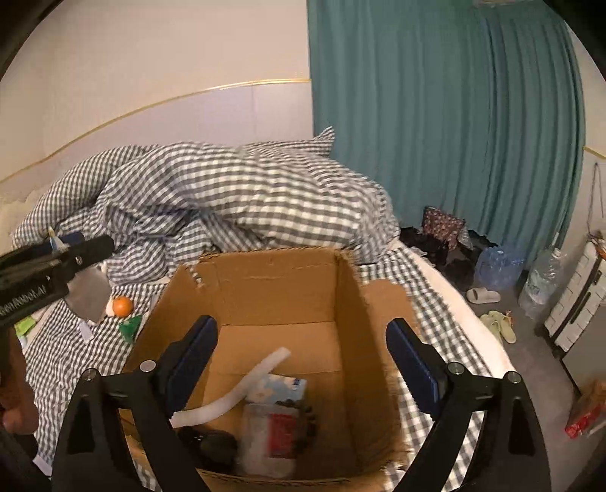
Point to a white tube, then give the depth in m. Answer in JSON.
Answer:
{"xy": [242, 390], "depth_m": 0.272}

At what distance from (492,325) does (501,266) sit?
431mm

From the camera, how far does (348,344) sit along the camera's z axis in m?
0.30

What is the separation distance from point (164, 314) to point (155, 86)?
55.54 inches

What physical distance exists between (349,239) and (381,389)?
235 millimetres

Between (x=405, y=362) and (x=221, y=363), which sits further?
(x=221, y=363)

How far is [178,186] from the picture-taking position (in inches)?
15.66

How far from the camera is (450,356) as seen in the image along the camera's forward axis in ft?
0.94

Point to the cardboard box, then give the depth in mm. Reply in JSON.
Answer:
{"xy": [280, 288], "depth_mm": 361}

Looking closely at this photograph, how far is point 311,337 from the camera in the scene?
1.225ft

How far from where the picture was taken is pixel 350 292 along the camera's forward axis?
289 mm

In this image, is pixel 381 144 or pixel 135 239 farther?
pixel 381 144

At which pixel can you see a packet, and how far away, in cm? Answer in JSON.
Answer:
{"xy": [271, 428], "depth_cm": 18.6}

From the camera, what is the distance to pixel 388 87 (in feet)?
3.81

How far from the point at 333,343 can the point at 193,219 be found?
1.332 feet

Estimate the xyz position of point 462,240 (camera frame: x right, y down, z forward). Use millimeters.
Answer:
(1330, -116, 1625)

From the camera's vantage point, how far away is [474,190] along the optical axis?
1620 millimetres

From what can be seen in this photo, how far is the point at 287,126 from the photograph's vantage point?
118.9cm

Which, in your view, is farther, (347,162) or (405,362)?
(347,162)

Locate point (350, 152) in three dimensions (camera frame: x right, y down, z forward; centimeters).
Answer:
(30.2, -64.6, 137.6)
